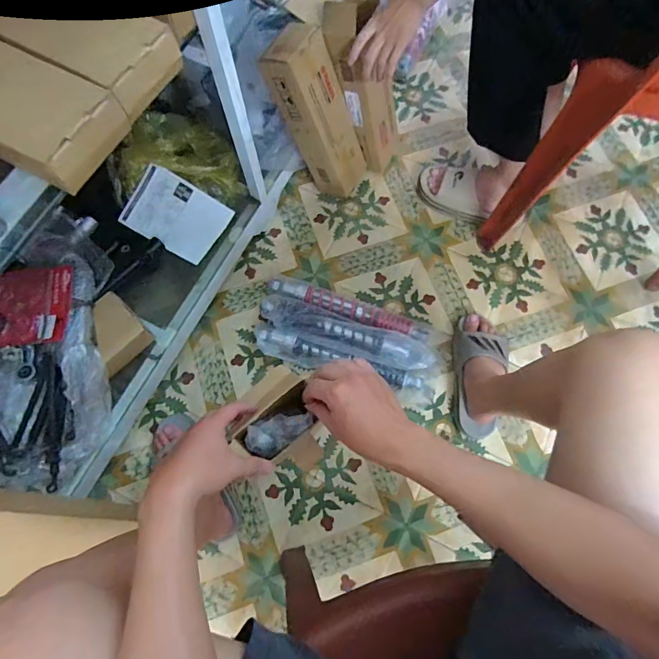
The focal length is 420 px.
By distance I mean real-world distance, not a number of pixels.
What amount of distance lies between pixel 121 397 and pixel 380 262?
0.625 metres

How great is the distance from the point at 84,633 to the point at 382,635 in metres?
0.269

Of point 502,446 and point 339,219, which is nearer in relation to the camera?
point 502,446

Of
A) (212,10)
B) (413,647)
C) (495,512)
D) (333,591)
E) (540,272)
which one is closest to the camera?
(495,512)

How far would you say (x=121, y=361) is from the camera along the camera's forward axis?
0.790 meters

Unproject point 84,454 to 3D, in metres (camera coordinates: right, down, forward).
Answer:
(-0.439, 0.224, 0.745)

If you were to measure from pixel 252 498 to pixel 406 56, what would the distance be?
1.223 metres

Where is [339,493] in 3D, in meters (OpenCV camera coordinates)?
(0.020, 0.328, 0.830)

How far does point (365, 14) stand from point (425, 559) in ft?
3.280

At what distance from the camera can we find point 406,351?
86.4 cm

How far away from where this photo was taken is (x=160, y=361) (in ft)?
2.720

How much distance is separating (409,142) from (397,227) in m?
0.301

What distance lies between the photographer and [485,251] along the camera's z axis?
100.2 centimetres

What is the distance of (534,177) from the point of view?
2.577 feet

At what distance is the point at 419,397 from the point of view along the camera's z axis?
0.877 m

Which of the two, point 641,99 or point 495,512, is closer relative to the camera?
point 495,512

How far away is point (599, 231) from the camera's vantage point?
101.6 centimetres

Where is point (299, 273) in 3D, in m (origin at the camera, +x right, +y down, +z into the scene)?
(-0.071, -0.133, 0.982)

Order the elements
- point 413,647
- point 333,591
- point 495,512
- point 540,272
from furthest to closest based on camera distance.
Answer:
point 540,272
point 333,591
point 413,647
point 495,512

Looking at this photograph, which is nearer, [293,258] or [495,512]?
[495,512]

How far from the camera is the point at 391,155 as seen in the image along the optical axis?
103.5cm

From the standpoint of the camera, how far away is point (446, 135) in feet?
3.710

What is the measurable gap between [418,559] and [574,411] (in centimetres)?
49.6
